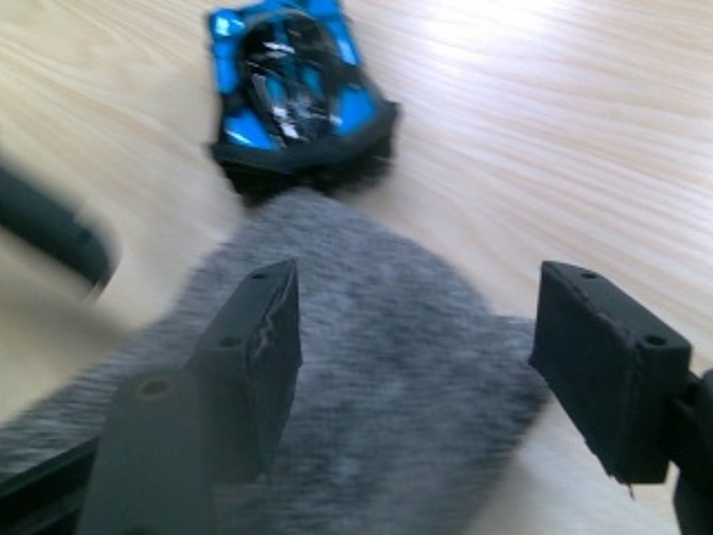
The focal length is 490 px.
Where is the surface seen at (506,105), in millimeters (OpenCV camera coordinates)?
(67, -72, 211)

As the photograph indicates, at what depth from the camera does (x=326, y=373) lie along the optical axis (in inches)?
4.95

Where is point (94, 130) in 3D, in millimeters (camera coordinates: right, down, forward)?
(-123, -65, 232)

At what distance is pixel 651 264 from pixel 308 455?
12.6cm

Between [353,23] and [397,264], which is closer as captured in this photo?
[397,264]

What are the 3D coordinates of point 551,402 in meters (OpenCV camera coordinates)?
(0.052, 0.036, 0.127)

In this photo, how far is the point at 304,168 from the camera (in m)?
0.16

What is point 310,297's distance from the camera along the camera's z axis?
0.470 ft

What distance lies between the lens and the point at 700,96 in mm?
201

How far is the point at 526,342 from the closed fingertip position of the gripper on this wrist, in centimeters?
3.6

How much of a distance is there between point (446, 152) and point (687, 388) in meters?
0.15

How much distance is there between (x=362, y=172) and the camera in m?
0.18

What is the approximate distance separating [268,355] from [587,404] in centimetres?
5.3

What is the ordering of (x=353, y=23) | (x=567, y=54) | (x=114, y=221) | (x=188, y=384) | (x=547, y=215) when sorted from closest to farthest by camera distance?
(x=188, y=384), (x=547, y=215), (x=114, y=221), (x=567, y=54), (x=353, y=23)

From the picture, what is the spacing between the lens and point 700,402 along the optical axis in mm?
61

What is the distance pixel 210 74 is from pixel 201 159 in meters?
0.06

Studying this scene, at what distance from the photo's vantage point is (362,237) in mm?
152

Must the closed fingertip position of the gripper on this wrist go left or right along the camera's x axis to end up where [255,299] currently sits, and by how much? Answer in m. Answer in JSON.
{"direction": "left", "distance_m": 0.030}

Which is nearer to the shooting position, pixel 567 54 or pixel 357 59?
pixel 357 59

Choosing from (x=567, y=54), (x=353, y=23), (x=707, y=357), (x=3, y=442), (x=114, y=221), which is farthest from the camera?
(x=353, y=23)

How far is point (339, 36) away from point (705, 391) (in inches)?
7.84

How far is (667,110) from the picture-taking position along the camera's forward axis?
198mm

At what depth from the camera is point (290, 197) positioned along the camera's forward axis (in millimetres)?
165

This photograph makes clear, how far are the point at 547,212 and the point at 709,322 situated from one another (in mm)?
62

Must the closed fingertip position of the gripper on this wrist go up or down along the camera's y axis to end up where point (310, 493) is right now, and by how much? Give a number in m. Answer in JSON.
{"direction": "down", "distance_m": 0.050}

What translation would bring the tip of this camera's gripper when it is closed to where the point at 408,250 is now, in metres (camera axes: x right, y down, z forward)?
(0.003, -0.011, 0.035)

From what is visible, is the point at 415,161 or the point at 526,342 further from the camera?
the point at 415,161
